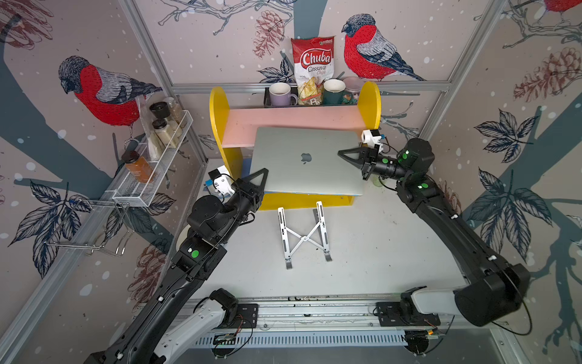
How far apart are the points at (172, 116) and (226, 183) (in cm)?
48.1
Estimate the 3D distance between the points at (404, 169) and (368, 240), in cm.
45.3
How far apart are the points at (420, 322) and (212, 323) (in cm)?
64.2
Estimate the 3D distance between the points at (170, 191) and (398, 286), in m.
1.011
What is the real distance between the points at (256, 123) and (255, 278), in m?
0.576
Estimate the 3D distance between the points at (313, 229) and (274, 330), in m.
0.362
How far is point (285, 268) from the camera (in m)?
0.845
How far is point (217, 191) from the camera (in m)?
0.550
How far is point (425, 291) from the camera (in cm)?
61.7
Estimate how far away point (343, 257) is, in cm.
88.1
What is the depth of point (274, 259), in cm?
88.1
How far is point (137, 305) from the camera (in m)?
0.769
